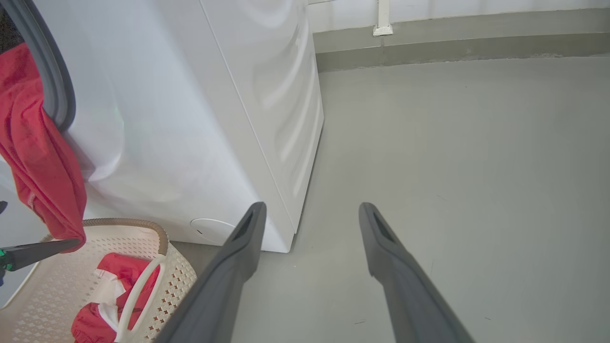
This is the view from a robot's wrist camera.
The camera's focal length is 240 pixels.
[request] Not the pixel distance, the real one: how far is point column 90, row 188 from point column 133, row 297?
[reply] Around 19.1 centimetres.
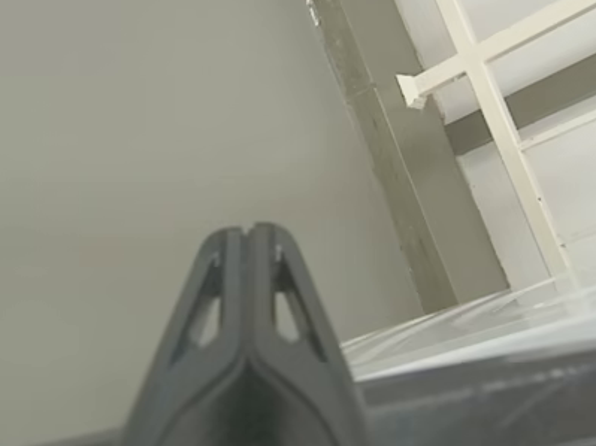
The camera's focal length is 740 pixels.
[request] Not the pixel distance, the real one: how far is point column 318, row 36 from point column 199, row 75?
[reply] Around 32.3 centimetres.
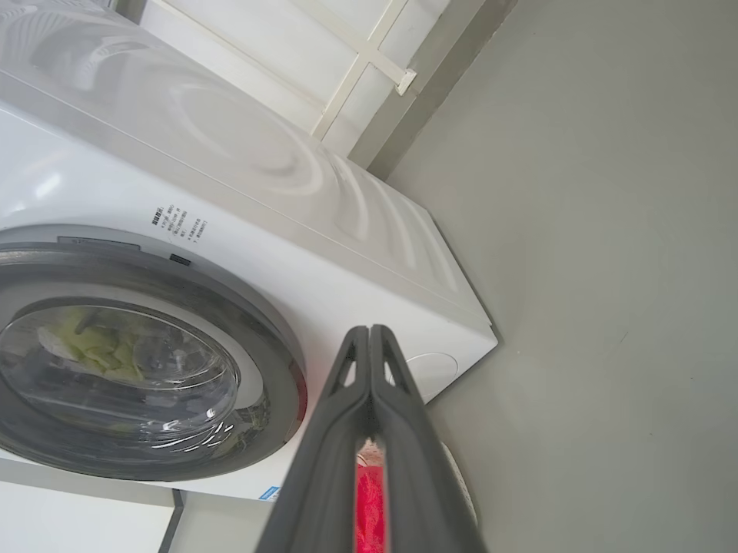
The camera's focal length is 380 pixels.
[request] Not the pixel distance, the real one: how far is point column 277, row 410 from point column 78, row 250?
[reply] Around 29.4 centimetres.
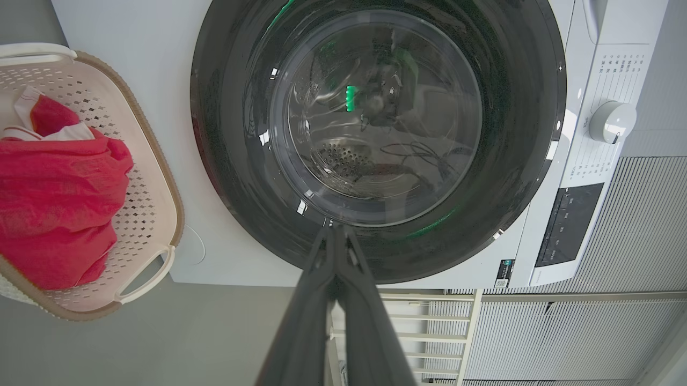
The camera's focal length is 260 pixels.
[request] Not the pixel distance, the real one: how far is point column 140, row 166 from point column 458, row 21?
[reply] Around 46.1 centimetres.
